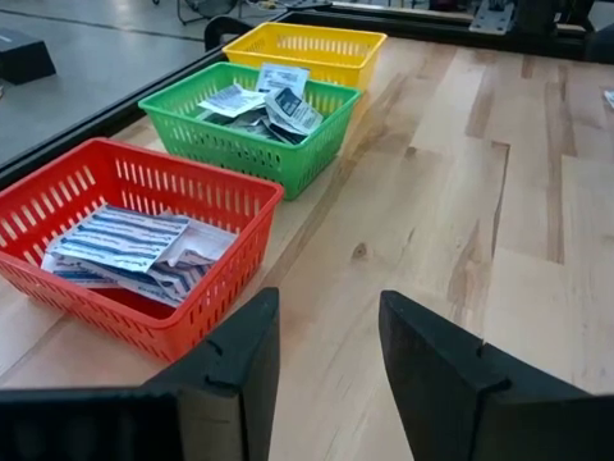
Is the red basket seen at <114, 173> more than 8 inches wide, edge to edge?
no
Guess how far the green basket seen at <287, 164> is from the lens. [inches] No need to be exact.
Somewhere near 12 inches.
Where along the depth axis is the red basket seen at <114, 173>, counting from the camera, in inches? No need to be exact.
12 inches, roughly.
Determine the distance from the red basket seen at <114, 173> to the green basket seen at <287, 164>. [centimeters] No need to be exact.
Just about 12 centimeters.
